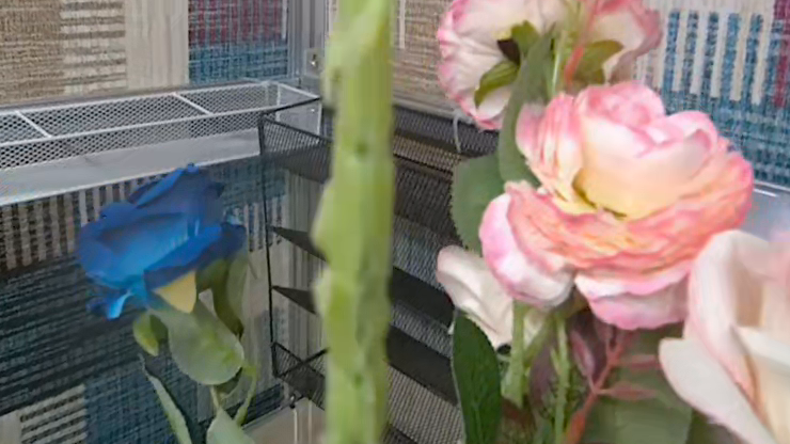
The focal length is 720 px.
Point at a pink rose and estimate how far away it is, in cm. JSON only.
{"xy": [647, 183], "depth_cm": 19.4}
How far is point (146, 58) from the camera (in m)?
0.77
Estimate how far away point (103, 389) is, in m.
0.81
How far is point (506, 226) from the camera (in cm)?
20.9
